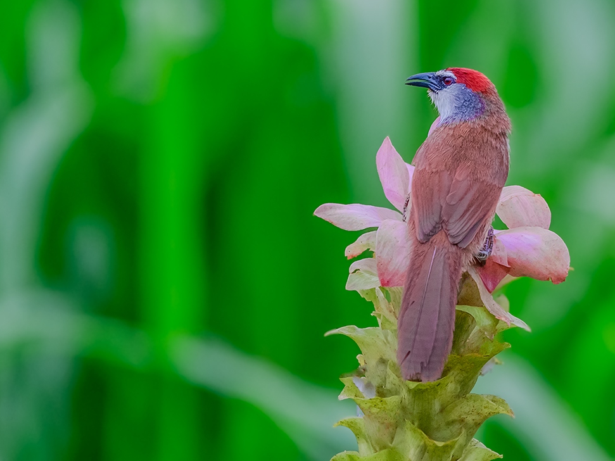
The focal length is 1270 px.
estimated depth of the spot at pixel (415, 327): 576mm
the spot at pixel (428, 217) distance from lens: 664mm
depth of the spot at pixel (477, 104): 758mm
